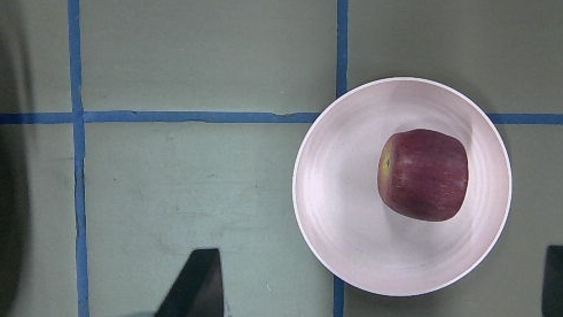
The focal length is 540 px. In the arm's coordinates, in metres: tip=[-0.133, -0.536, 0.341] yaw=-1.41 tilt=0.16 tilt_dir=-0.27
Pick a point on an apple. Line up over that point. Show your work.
Apple: pixel (423, 162)
Spot straight below the gripper: (340, 150)
Gap right in the picture ≈ 0.062 m
Gap up in the picture ≈ -0.003 m
Picture right, in the arm's axes = (cos(yaw), sin(yaw)) = (cos(-1.41), sin(-1.41)) = (0.160, -0.987)
Picture up, in the arm's axes = (-sin(yaw), cos(yaw)) = (0.987, 0.160)
Move = gap right * picture right + gap up * picture up = 0.062 * (0.160, -0.987) + (-0.003) * (0.987, 0.160) = (0.007, -0.062) m
New position = tip + move = (-0.133, -0.536) + (0.007, -0.062) = (-0.126, -0.598) m
Distance to move = sqrt(0.007^2 + (-0.062)^2) = 0.062 m
Lined up before moving (within 0.02 m)? 0.062 >= 0.02, so no
